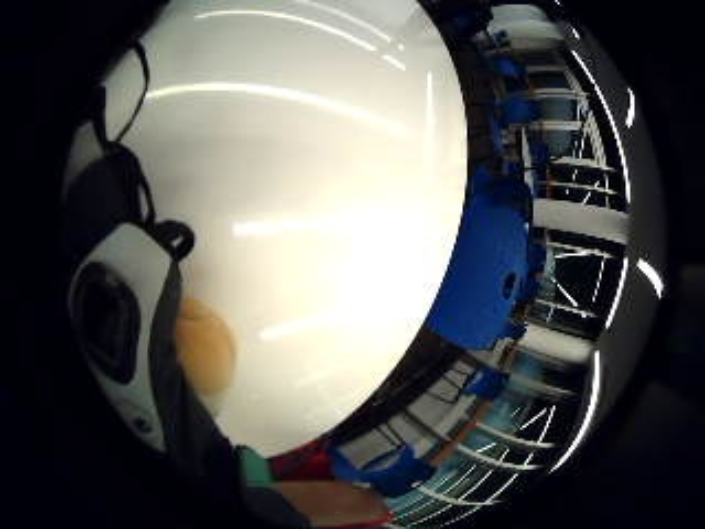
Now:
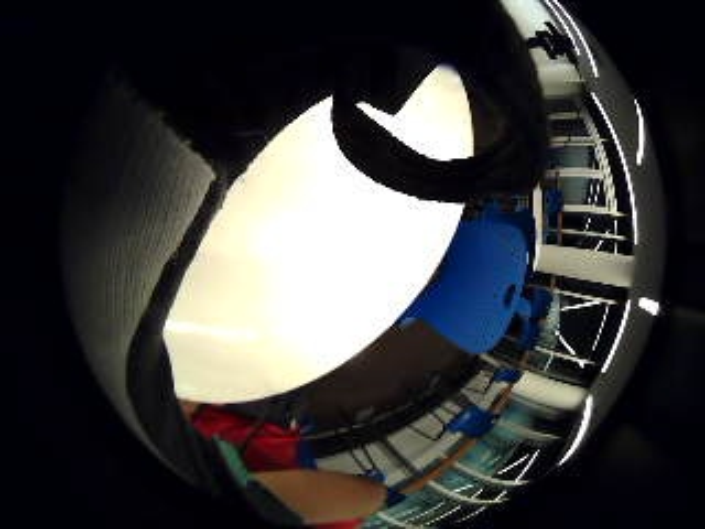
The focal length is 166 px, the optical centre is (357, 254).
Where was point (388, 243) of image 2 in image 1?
[366, 331]
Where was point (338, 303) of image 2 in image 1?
[319, 403]
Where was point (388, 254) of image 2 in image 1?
[368, 341]
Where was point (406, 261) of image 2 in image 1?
[394, 331]
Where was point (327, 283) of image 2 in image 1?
[299, 399]
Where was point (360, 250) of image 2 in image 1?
[327, 360]
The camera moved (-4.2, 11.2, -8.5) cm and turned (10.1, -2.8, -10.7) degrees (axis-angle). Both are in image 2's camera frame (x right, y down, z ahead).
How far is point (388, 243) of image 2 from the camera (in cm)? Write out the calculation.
Match in image 1: (366, 331)
Lens distortion: small
Without the rotation = (366, 331) rotated by (-10.1, 2.8, 10.7) degrees = (357, 371)
Shift in y = 371 - 243 = 128 px
Pixels from centre = 371 - 254 = 117 px
Depth = (focal length × move down - pixels from centre × move ahead) / shift = (166 × 11.2 - 117 × (-8.5)) / 128 = (1859.2 - (-994.5)) / 128 = 2853.7 / 128 = 22.3 cm
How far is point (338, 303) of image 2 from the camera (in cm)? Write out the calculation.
Match in image 1: (319, 403)
Lens distortion: too large to triangulate
Estimated depth ≈ 19.3 cm
